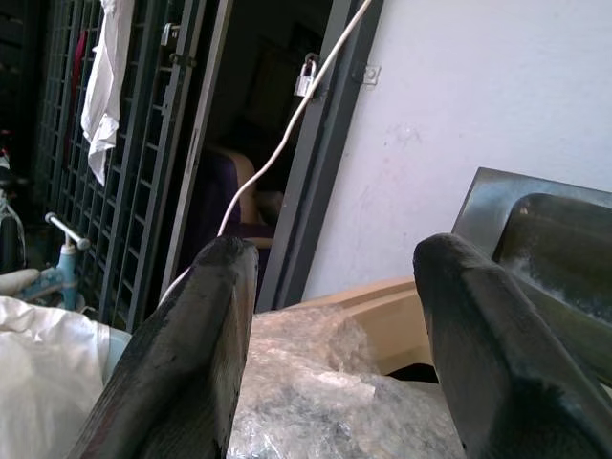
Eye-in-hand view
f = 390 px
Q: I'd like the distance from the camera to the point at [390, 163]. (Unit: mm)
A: ~759 mm.
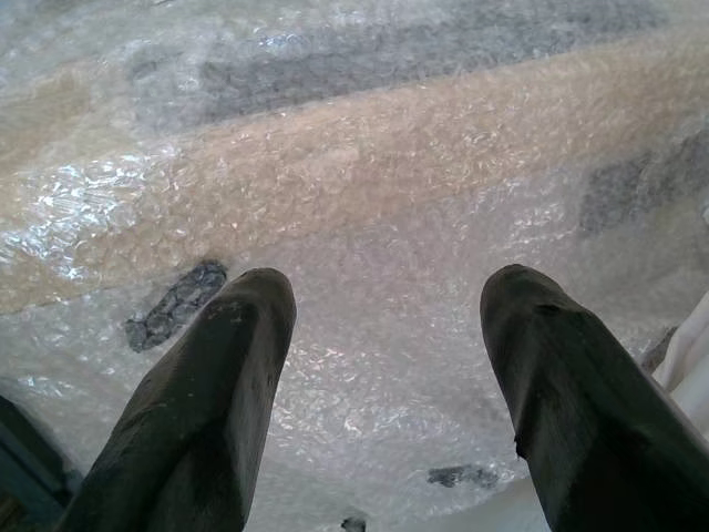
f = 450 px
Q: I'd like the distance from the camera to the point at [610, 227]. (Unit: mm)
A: ~287 mm.
